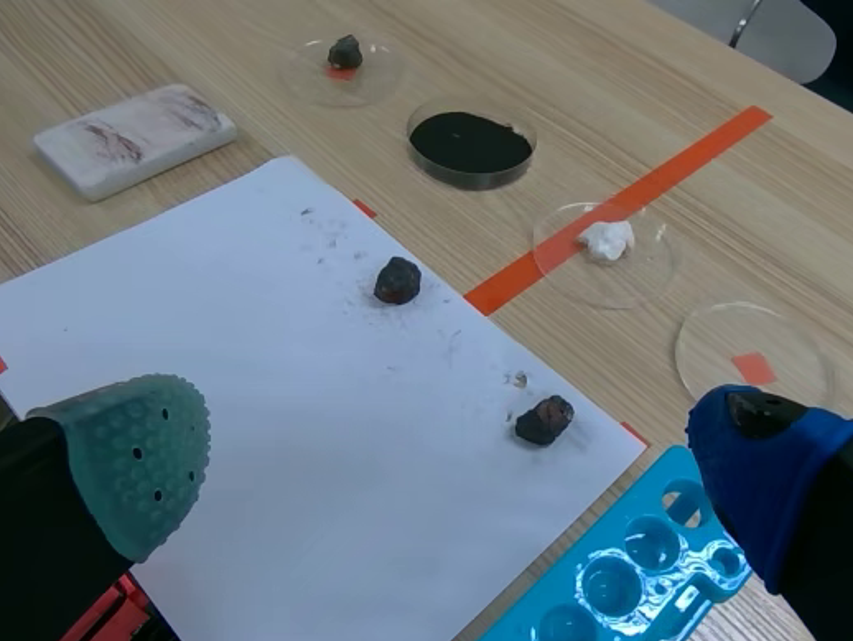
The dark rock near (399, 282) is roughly 0.9 inches across.
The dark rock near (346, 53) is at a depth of 18.4 inches.
